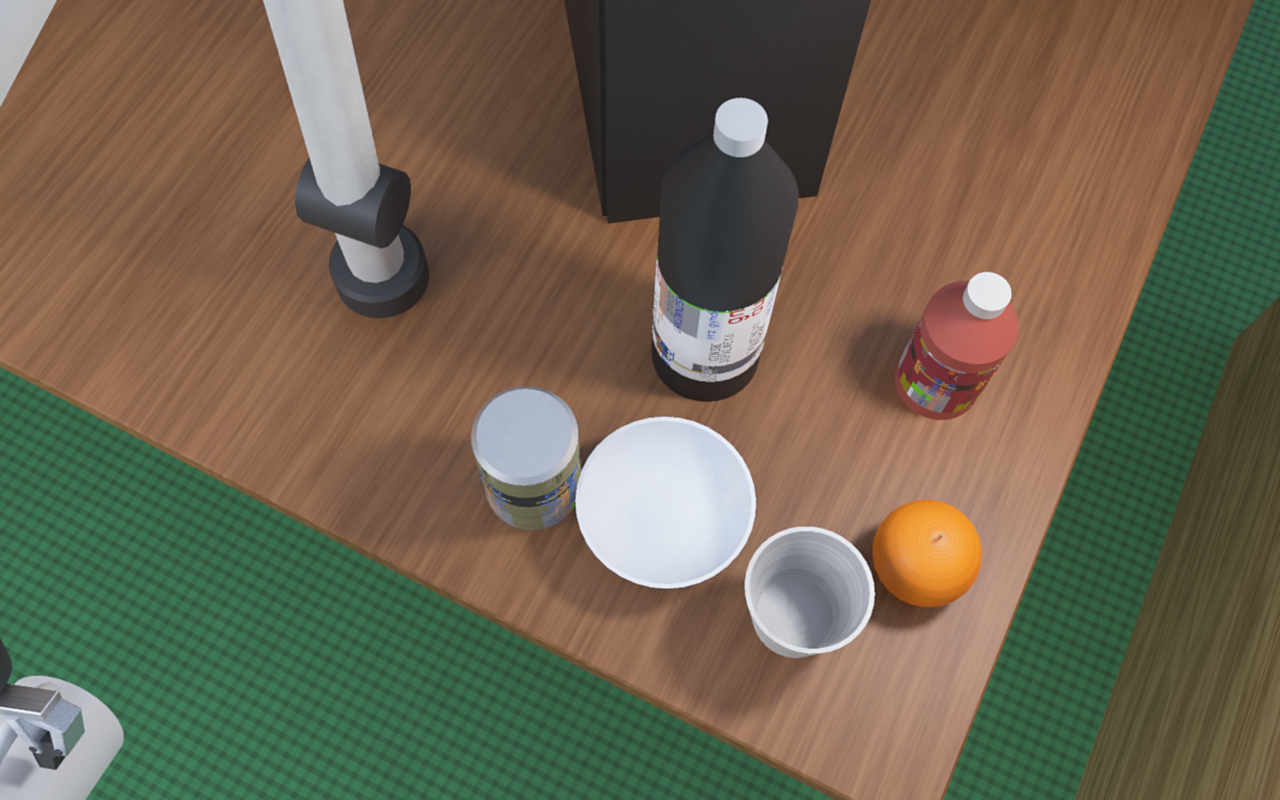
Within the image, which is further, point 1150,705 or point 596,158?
point 1150,705

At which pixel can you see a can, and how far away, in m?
[528, 456], 0.837 m

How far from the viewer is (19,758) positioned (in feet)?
2.222

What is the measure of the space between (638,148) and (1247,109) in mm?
1335

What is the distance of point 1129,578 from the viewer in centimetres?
157.2

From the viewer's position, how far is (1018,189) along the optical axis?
3.481ft

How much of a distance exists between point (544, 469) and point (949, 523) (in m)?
0.289

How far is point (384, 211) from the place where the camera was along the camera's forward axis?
0.881m

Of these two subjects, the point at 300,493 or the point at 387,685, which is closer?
the point at 300,493

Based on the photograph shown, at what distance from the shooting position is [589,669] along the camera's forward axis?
0.905 meters

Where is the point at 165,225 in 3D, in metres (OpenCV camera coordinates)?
(-0.400, -0.147, 1.031)

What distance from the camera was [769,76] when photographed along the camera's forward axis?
0.891 meters

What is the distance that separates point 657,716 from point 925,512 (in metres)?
0.715

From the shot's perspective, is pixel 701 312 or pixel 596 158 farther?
pixel 596 158

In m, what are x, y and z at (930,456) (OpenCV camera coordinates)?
(0.228, 0.044, 0.961)

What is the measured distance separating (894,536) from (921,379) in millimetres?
132

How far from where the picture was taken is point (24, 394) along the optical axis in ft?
5.401

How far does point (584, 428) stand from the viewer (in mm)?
965
